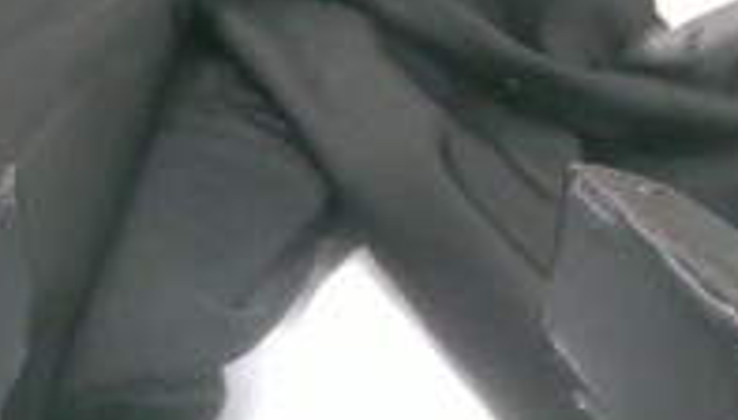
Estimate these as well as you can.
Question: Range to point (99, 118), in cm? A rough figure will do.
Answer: Around 15 cm.

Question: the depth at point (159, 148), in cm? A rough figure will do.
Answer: Depth: 16 cm.

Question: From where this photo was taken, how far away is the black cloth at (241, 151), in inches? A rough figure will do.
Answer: It's 6 in away.

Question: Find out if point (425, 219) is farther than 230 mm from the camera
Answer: no

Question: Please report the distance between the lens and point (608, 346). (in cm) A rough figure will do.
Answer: Depth: 9 cm.

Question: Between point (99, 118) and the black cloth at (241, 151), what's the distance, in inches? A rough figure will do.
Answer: About 1 in, straight-line.

